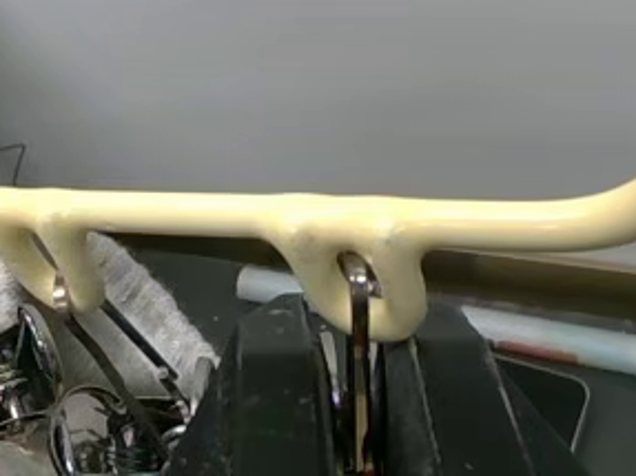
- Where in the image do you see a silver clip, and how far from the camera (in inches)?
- (355, 297), 3.2 inches
